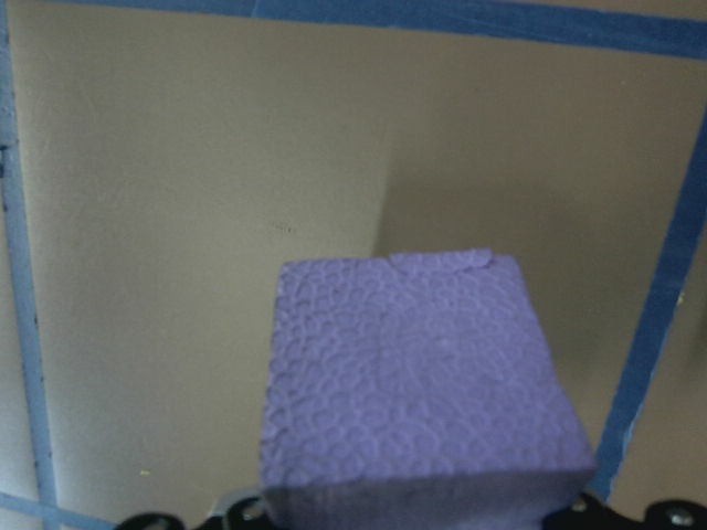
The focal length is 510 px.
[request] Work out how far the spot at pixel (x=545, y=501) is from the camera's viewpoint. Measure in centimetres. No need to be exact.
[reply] 11 centimetres
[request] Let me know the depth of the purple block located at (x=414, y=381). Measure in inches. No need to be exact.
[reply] 4 inches
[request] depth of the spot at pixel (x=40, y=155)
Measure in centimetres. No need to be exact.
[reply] 19 centimetres
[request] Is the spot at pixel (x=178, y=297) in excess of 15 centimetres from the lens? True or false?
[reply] true
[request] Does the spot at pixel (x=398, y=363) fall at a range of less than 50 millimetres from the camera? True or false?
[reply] false
